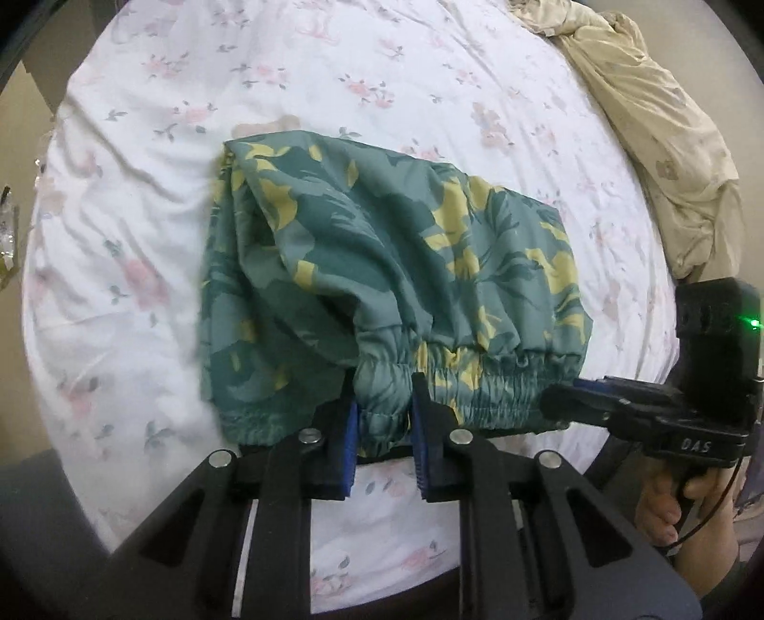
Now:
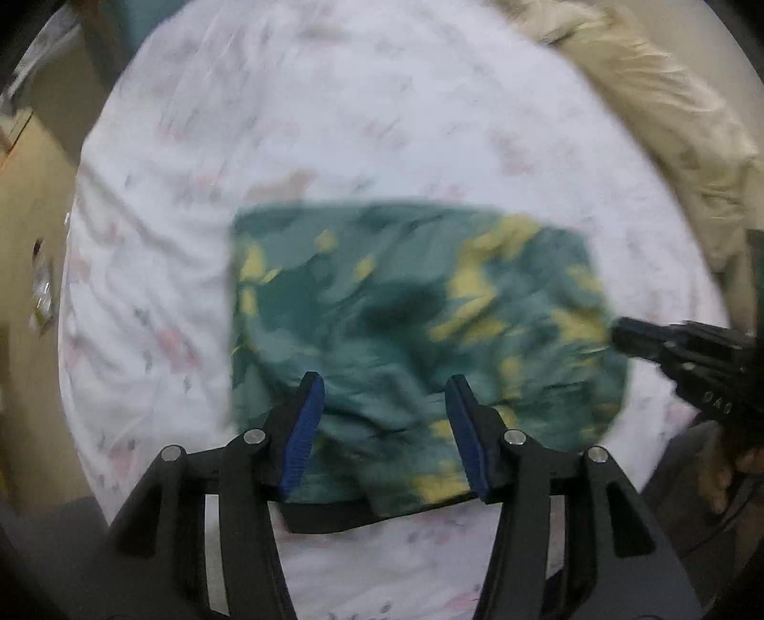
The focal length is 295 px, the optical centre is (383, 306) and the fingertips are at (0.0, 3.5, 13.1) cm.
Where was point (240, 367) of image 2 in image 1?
[207, 302]
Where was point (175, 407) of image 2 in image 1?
[139, 343]
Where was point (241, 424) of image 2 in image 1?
[205, 360]
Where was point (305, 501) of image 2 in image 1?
[264, 444]
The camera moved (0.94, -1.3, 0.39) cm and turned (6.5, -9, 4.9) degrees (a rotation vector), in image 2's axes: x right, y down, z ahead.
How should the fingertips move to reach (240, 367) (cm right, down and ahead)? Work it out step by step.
Match in image 1: (207, 302)
Lens distortion: too large to triangulate
Depth ≈ 14.7 cm
Right of the camera ≈ -7.9 cm
Down from the camera ≈ 3.4 cm
From the fingertips = (right, down, depth) - fingertips = (-7.9, 3.4, 14.7) - (0.0, 3.5, 13.1) = (-7.9, -0.1, 1.6) cm
If I closed now, would that point be between the fingertips? no
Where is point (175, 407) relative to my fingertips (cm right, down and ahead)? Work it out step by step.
Match in image 1: (139, 343)
Lens distortion: too large to triangulate
Depth ≈ 13.6 cm
Right of the camera ≈ -12.5 cm
Down from the camera ≈ 6.1 cm
From the fingertips = (right, down, depth) - fingertips = (-12.5, 6.1, 13.6) - (0.0, 3.5, 13.1) = (-12.5, 2.6, 0.5) cm
If I closed now, would that point be between the fingertips? no
